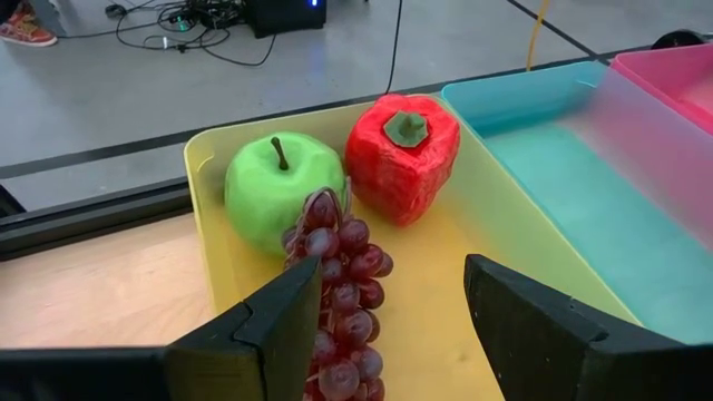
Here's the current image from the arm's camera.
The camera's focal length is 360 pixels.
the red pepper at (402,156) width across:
3 inches
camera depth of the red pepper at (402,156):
9 inches
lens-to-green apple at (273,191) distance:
8 inches
